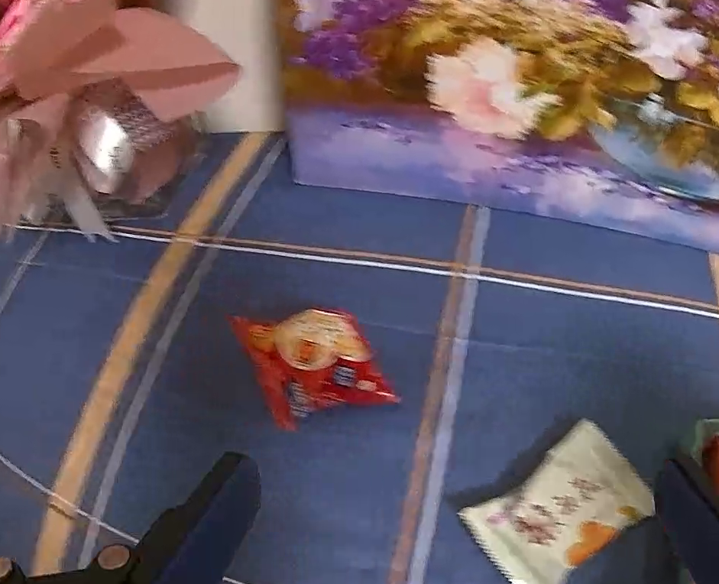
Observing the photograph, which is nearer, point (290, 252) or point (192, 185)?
point (290, 252)

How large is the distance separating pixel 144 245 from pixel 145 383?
135 millimetres

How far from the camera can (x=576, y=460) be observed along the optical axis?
8.31 inches

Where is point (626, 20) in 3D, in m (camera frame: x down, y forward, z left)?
(-0.175, 0.221, -0.154)

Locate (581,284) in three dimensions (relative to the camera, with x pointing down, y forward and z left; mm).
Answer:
(-6, 294, -150)

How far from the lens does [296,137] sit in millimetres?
362

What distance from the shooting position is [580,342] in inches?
10.54

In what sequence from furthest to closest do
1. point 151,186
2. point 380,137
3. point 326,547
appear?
point 151,186 → point 380,137 → point 326,547

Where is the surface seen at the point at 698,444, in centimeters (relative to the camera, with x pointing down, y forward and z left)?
(8.0, 18.9, -17.4)

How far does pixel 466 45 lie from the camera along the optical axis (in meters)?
0.272

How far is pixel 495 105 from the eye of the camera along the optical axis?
0.293m

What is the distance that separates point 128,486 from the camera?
24.9cm

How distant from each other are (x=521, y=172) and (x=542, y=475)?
0.213 meters

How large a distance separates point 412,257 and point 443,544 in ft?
0.625

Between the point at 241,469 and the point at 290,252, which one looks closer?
the point at 241,469

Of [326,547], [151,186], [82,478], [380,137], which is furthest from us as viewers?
[151,186]

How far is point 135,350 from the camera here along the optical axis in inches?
12.20

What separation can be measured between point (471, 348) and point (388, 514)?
0.364 ft

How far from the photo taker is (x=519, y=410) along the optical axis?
0.814 ft

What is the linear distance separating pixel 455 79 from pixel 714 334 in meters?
0.253

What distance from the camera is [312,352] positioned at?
234 mm

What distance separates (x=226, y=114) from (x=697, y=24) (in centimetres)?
41.9
